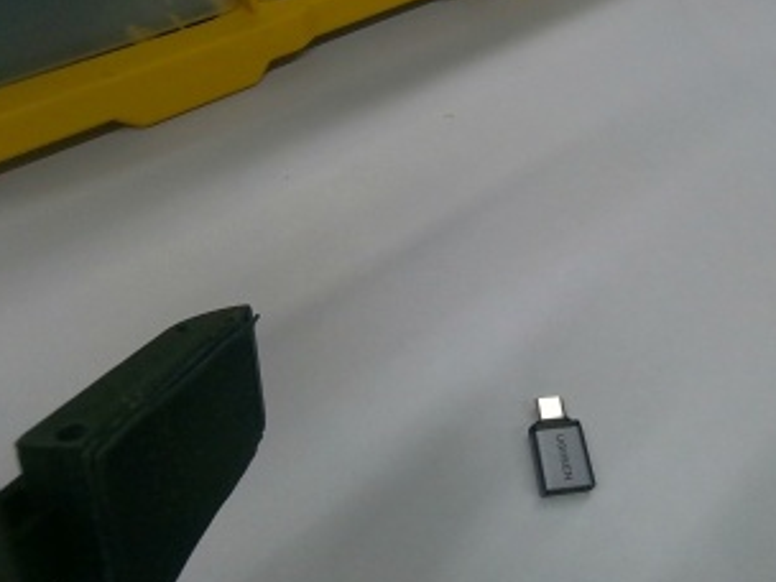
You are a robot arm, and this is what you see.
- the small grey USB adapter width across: 1.3 centimeters.
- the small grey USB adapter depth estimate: 15.0 centimeters.
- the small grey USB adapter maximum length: 2.6 centimeters.
